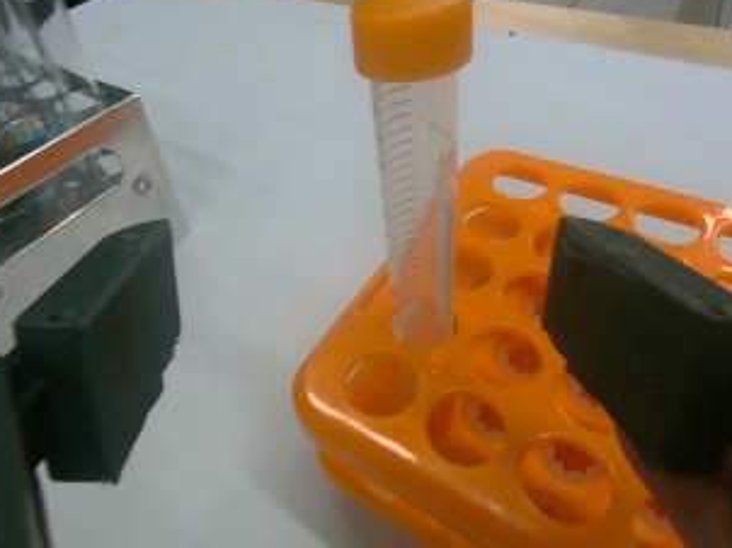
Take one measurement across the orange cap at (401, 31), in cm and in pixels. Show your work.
True span: about 2.0 cm
Edge pixels: (352, 31), (471, 31)
Span in the image = 471 - 352 = 119 px
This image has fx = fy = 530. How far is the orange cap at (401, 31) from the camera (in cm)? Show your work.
Depth = focal length * true span / span in the image = 530 * 2.0 / 119 = 8.9 cm
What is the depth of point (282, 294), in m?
0.221
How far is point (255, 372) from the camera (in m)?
0.196
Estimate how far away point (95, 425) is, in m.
0.067
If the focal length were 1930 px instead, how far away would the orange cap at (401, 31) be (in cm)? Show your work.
Depth = focal length * true span / span in the image = 1930 * 2.0 / 119 = 32.4 cm
